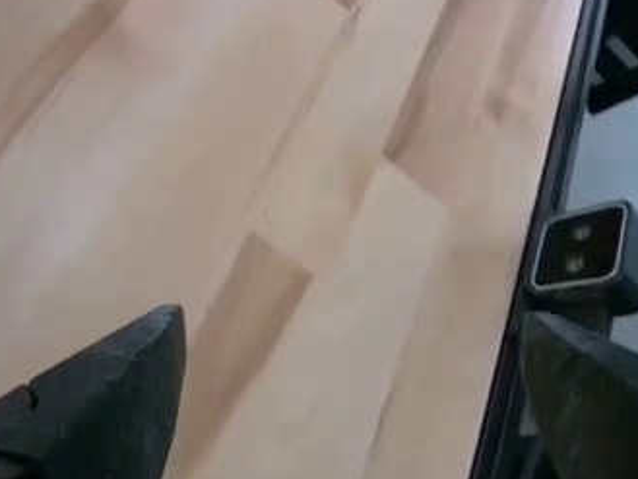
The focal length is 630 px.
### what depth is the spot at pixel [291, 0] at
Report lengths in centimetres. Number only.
27.9

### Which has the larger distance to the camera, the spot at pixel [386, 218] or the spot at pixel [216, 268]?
spot at pixel [386, 218]

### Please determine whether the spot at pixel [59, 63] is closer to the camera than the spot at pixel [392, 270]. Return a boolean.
true

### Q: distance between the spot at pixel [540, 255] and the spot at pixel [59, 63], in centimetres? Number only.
22.9

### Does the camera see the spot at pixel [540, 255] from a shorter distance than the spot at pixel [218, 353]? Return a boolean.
false

